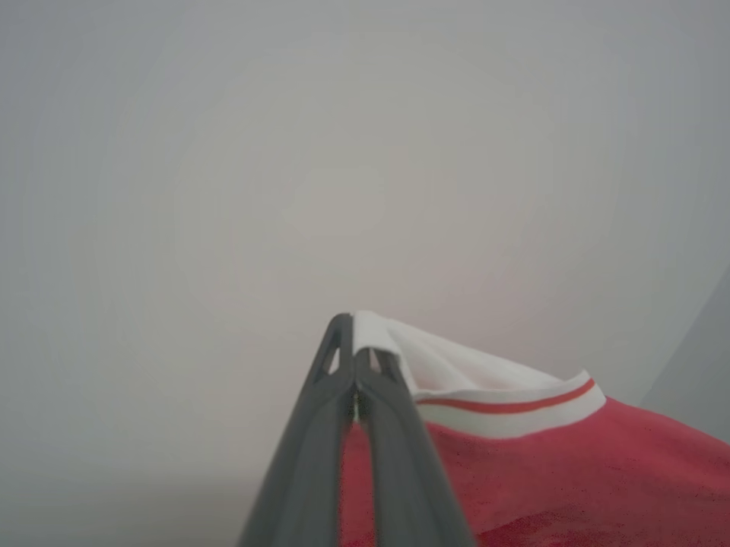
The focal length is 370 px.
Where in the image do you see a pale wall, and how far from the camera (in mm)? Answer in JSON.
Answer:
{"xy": [178, 189], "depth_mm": 279}

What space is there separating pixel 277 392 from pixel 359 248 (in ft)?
0.525

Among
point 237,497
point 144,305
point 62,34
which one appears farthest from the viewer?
point 237,497

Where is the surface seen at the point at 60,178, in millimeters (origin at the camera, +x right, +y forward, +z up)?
(-225, 262, 70)

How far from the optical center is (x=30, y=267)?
28.0cm

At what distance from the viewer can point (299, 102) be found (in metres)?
0.271

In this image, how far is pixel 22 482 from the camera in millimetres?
345

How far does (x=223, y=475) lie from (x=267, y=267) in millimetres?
229

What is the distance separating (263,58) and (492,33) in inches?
7.49

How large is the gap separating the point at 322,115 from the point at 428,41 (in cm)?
10.6

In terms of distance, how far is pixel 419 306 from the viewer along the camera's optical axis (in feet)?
1.149

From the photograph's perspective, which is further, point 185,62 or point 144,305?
point 144,305

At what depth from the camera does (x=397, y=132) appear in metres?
0.292

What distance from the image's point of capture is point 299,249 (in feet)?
1.022

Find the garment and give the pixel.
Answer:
[595, 470]

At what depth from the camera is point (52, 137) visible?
0.826 ft

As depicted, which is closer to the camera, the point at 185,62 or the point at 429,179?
the point at 185,62

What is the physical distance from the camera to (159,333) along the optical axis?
31.7 cm

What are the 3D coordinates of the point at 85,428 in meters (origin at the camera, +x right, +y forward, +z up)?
(-0.261, 0.338, -0.146)
